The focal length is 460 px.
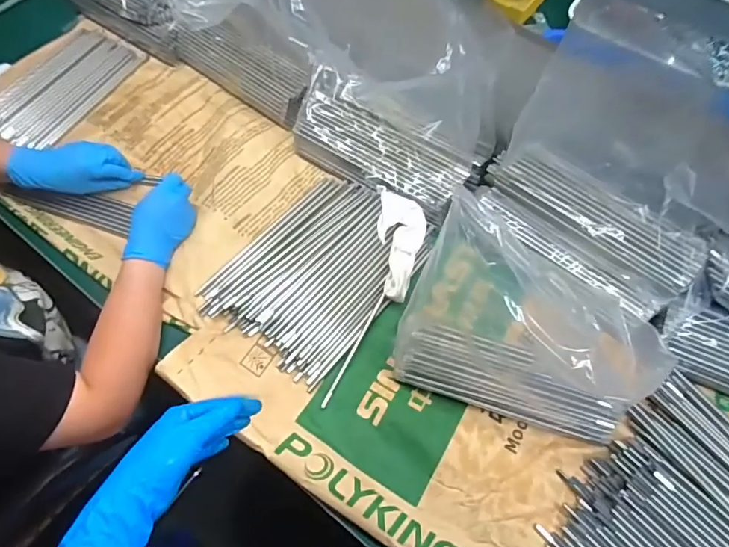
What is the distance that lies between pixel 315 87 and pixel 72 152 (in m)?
0.39

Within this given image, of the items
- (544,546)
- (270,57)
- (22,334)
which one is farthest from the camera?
(270,57)

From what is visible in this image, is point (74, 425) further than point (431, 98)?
No

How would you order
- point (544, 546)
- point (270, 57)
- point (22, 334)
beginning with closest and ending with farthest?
1. point (544, 546)
2. point (22, 334)
3. point (270, 57)

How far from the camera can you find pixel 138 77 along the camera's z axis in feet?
2.91

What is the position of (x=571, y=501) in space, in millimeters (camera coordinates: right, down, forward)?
(256, 280, 573)

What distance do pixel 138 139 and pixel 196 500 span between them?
3.099ft

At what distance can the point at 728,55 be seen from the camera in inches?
35.25

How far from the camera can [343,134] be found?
75.2 centimetres

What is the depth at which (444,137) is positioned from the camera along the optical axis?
0.68 meters

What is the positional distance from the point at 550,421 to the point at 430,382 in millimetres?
159

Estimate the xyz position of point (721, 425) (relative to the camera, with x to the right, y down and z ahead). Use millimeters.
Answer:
(453, 192, 582)

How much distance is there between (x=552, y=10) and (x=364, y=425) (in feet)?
3.02

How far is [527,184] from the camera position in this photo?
657 millimetres

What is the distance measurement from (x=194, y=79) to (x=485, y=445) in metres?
0.81

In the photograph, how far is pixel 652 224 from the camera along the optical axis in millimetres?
588

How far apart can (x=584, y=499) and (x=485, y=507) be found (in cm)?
12.2

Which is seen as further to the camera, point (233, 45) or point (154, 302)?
point (233, 45)

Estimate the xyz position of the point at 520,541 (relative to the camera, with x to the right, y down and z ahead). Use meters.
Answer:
(0.186, 0.316, 0.552)

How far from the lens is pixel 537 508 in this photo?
0.58 metres

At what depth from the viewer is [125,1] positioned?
84.7 cm

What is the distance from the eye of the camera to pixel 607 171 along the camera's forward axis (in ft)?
1.91

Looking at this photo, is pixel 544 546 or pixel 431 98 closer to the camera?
pixel 544 546
